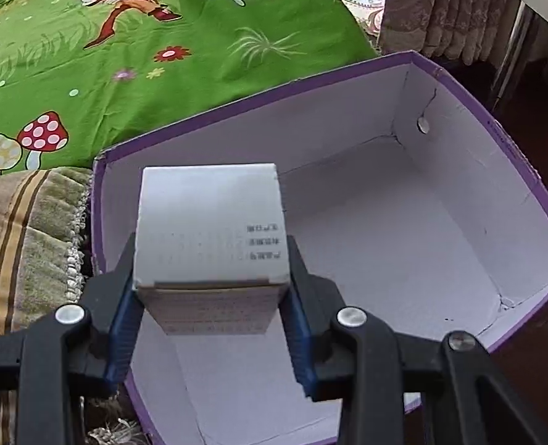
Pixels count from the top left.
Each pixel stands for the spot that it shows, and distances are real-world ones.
Say how far the spot at pixel <526, 175> is from the spot at pixel <416, 4>.
84.9 centimetres

What depth would a depth sensor at the camera report for the spot at pixel <307, 117>?
32.9 centimetres

From this vantage point, how far off is the spot at pixel <526, 175>?
24.7 centimetres

Please report the distance between the lens and the spot at pixel <302, 51>.
32.5 centimetres

Depth of the spot at pixel <20, 321> from the viewer?
15.4 centimetres

Please report the distance between the lens and the spot at pixel <416, 4>.
86.4 centimetres

How far is the spot at pixel <194, 5> from me, looking through this camera?
36.0 centimetres

What distance is the spot at pixel <427, 218> from the camera at?
35.5 centimetres

